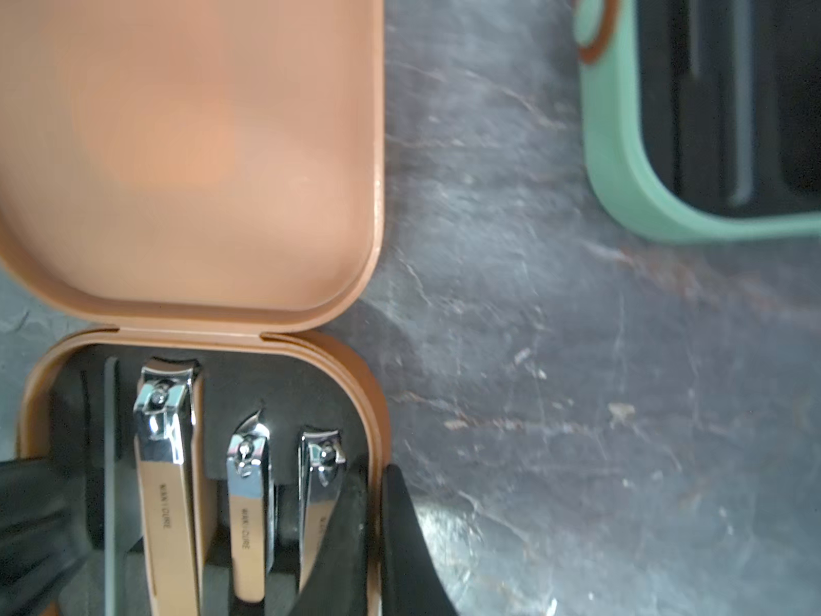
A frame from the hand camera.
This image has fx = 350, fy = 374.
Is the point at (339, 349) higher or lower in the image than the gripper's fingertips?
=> The point at (339, 349) is higher in the image.
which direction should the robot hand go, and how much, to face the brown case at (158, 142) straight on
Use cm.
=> Slide 6.2 cm to the left and 8.1 cm up.
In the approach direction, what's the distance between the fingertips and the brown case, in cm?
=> 4.3 cm ahead.
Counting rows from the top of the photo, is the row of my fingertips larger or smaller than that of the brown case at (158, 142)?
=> The row number is larger for the fingertips.
